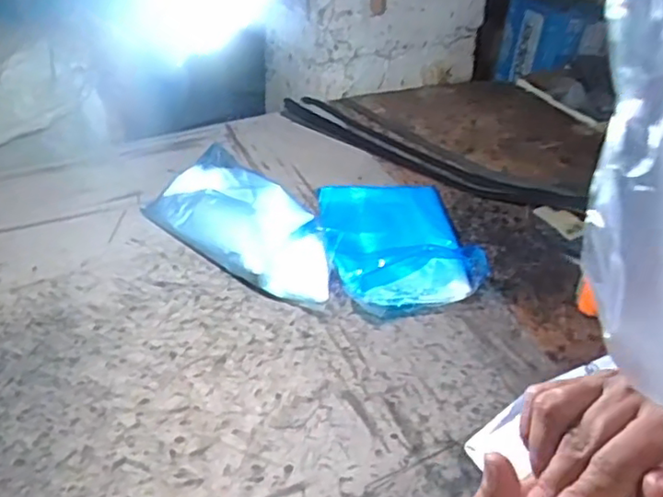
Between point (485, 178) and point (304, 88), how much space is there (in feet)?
2.064

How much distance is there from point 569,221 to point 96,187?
89.7 cm

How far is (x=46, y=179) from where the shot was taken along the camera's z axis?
1270 millimetres

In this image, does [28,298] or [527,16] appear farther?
[527,16]

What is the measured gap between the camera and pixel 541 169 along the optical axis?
4.397ft

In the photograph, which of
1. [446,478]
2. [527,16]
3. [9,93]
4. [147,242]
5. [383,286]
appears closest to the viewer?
[446,478]

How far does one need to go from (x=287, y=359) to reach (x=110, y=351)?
25.5cm

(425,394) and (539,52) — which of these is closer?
(425,394)

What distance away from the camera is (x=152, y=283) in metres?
1.037

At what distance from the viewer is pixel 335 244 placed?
1.063 metres

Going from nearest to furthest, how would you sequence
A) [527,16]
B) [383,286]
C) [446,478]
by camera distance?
[446,478] → [383,286] → [527,16]

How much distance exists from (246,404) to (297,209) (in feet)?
1.287

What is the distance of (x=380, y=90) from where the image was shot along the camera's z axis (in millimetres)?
1637

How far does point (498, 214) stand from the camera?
3.974ft

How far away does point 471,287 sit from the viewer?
99.6 cm

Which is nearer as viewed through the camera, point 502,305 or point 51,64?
point 502,305

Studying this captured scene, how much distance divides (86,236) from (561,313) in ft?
2.668

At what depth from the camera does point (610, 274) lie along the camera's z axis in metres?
0.233

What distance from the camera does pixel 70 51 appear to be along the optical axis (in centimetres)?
142.6

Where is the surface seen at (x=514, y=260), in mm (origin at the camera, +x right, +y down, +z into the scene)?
(315, 21, 1101)

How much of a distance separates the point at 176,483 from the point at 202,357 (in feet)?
0.663

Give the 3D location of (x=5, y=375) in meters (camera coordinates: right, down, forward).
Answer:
(-0.450, 0.176, 0.881)

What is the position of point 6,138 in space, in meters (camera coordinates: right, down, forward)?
(-0.722, -0.245, 1.423)
